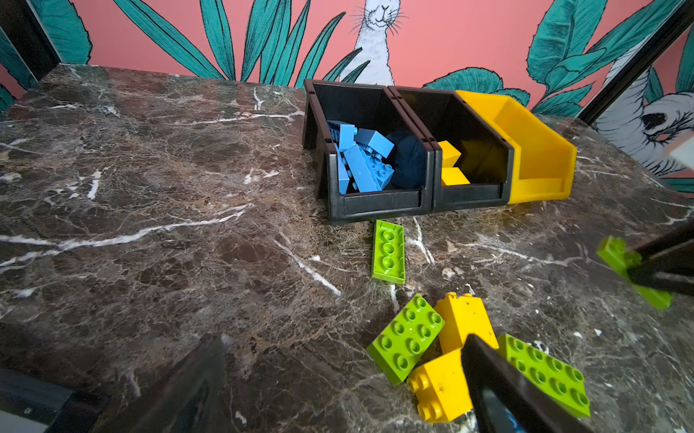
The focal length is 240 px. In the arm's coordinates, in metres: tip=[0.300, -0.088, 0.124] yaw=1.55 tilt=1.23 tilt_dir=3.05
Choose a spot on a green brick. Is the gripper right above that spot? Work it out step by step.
Green brick: pixel (398, 346)
Going straight down, the gripper lands at: (307, 398)
Gap right in the image ≈ 0.066 m
Gap up in the image ≈ 0.028 m
Image right, in the arm's axes = (cos(yaw), sin(yaw)) = (cos(1.55), sin(1.55)) = (0.021, 1.000)
Image up, in the arm's axes = (-sin(yaw), cos(yaw)) = (-1.000, 0.021)
Move = gap right * image right + gap up * image up = 0.066 * (0.021, 1.000) + 0.028 * (-1.000, 0.021) = (-0.027, 0.067) m
Target = tip + move = (0.300, -0.088) + (-0.027, 0.067) = (0.273, -0.021) m
Distance to move = sqrt((-0.027)^2 + 0.067^2) = 0.072 m
Lined up (within 0.02 m)? 0.072 >= 0.02, so no
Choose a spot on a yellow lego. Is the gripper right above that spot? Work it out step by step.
Yellow lego: pixel (463, 313)
Going straight down, the gripper lands at: (307, 398)
Gap right in the image ≈ 0.124 m
Gap up in the image ≈ 0.052 m
Image right, in the arm's axes = (cos(yaw), sin(yaw)) = (cos(1.55), sin(1.55)) = (0.021, 1.000)
Image up, in the arm's axes = (-sin(yaw), cos(yaw)) = (-1.000, 0.021)
Move = gap right * image right + gap up * image up = 0.124 * (0.021, 1.000) + 0.052 * (-1.000, 0.021) = (-0.049, 0.125) m
Target = tip + move = (0.300, -0.088) + (-0.049, 0.125) = (0.251, 0.037) m
Distance to move = sqrt((-0.049)^2 + 0.125^2) = 0.134 m
Lined up (within 0.02 m)? 0.134 >= 0.02, so no
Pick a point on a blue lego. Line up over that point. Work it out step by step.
Blue lego: pixel (369, 139)
Going straight down, the gripper lands at: (307, 398)
Gap right in the image ≈ 0.053 m
Gap up in the image ≈ 0.239 m
Image right, in the arm's axes = (cos(yaw), sin(yaw)) = (cos(1.55), sin(1.55)) = (0.021, 1.000)
Image up, in the arm's axes = (-sin(yaw), cos(yaw)) = (-1.000, 0.021)
Move = gap right * image right + gap up * image up = 0.053 * (0.021, 1.000) + 0.239 * (-1.000, 0.021) = (-0.238, 0.058) m
Target = tip + move = (0.300, -0.088) + (-0.238, 0.058) = (0.062, -0.030) m
Distance to move = sqrt((-0.238)^2 + 0.058^2) = 0.245 m
Lined up already (within 0.02 m)? 0.245 >= 0.02, so no
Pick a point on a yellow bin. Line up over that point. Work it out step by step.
Yellow bin: pixel (543, 152)
Going straight down, the gripper lands at: (307, 398)
Gap right in the image ≈ 0.331 m
Gap up in the image ≈ 0.281 m
Image right, in the arm's axes = (cos(yaw), sin(yaw)) = (cos(1.55), sin(1.55)) = (0.021, 1.000)
Image up, in the arm's axes = (-sin(yaw), cos(yaw)) = (-1.000, 0.021)
Move = gap right * image right + gap up * image up = 0.331 * (0.021, 1.000) + 0.281 * (-1.000, 0.021) = (-0.274, 0.337) m
Target = tip + move = (0.300, -0.088) + (-0.274, 0.337) = (0.026, 0.249) m
Distance to move = sqrt((-0.274)^2 + 0.337^2) = 0.434 m
Lined up already (within 0.02 m)? 0.434 >= 0.02, so no
